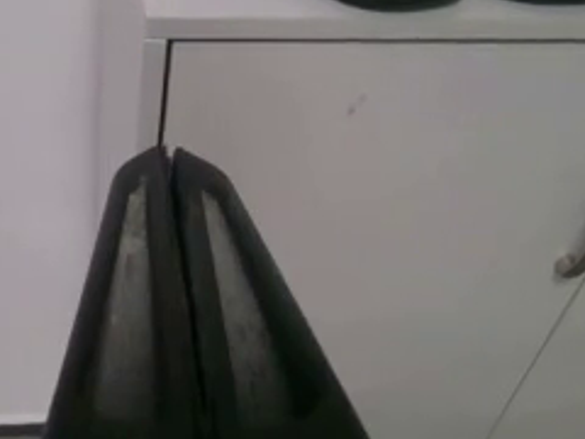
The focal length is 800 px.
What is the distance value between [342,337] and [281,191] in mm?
138

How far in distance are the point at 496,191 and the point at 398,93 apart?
3.89 inches

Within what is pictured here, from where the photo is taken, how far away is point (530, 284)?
53.0 centimetres

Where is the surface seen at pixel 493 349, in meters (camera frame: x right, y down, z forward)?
(0.129, 0.087, 0.571)

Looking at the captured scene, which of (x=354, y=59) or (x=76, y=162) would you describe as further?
(x=76, y=162)

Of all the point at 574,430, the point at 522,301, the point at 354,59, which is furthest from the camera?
the point at 574,430

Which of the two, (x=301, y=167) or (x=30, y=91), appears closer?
(x=301, y=167)

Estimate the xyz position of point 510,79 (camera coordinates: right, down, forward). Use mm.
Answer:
(101, -68, 413)

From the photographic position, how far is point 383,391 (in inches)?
22.68

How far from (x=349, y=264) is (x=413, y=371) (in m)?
0.129

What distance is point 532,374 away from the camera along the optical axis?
0.603 m

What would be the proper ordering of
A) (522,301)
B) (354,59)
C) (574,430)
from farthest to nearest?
1. (574,430)
2. (522,301)
3. (354,59)

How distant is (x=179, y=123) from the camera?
37.2 centimetres

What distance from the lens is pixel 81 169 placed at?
0.749 meters

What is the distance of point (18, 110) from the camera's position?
2.261 feet

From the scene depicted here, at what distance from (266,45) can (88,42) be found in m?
0.343

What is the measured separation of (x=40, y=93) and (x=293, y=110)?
377 millimetres

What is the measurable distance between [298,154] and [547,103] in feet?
0.414

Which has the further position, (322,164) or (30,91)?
(30,91)

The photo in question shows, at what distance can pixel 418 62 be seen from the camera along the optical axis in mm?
390

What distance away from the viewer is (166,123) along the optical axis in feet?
1.214

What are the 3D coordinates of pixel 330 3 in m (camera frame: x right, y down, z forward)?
(0.015, -0.097, 0.368)

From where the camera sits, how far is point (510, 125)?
435 millimetres
